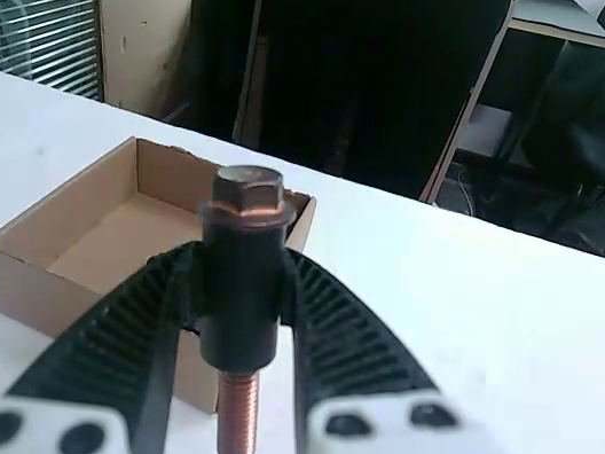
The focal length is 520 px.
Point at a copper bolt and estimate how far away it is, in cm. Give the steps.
Pixel: (238, 389)
Edge pixels: (218, 415), (256, 415)
Size in pixels = 256 − 218 = 38 px
Real size ≈ 1.0 cm
Distance from the camera = focal length × real size ÷ size in pixels = 520 × 1.0 ÷ 38 = 13.7 cm
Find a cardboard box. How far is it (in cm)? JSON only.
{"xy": [126, 210], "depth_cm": 40.5}
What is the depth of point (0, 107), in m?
0.514
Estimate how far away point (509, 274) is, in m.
0.408
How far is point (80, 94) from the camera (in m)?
1.105
